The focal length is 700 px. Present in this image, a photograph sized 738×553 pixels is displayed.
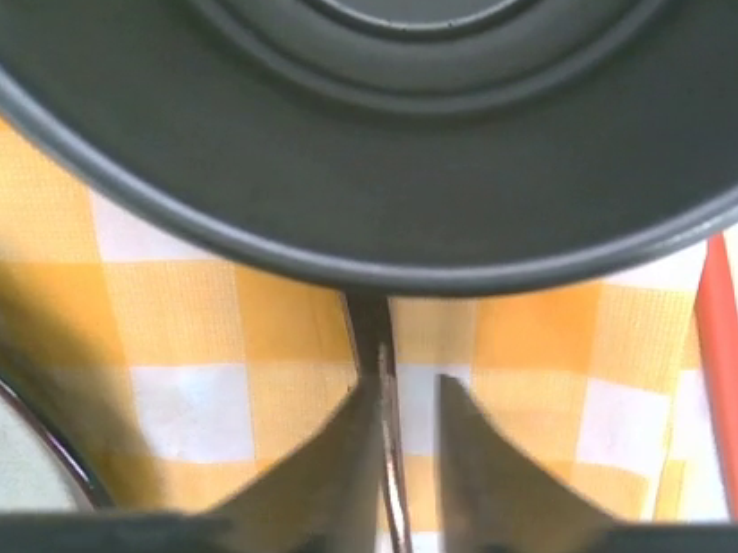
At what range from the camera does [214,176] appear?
0.186 ft

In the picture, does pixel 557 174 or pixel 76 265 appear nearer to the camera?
pixel 557 174

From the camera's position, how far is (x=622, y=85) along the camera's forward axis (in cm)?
7.5

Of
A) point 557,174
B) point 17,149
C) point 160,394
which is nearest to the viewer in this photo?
point 557,174

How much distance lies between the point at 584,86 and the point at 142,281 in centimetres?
9.9

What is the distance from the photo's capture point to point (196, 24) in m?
0.08

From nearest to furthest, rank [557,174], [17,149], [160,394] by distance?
[557,174]
[17,149]
[160,394]

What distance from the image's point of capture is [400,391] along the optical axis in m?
0.16

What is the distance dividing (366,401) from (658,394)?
68 mm

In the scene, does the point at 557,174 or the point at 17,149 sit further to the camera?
the point at 17,149

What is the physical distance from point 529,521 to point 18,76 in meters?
0.06

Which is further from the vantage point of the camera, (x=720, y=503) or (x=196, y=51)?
(x=720, y=503)

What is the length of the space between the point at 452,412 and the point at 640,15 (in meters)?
0.07

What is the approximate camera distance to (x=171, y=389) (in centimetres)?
15.7

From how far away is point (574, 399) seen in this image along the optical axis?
153 millimetres

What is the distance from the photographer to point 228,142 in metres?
0.06

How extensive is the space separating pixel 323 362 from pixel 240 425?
2.6 centimetres

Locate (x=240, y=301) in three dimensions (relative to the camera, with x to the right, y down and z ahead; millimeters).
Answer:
(-26, 5, 147)

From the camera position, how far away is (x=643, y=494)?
0.17m

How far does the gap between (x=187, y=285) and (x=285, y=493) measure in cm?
7.1

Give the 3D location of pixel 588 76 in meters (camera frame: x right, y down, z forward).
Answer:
(0.026, -0.023, 0.081)

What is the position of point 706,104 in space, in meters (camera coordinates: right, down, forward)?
(0.030, -0.015, 0.060)

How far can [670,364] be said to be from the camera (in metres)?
0.14
